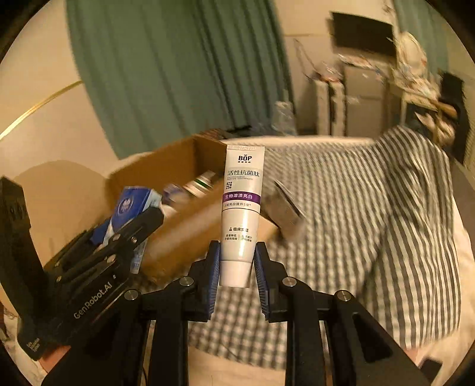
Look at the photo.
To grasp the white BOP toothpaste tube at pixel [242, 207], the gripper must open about 2.6 cm.
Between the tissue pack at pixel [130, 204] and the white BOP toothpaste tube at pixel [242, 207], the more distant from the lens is the tissue pack.
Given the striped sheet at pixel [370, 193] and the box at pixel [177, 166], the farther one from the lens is the box.
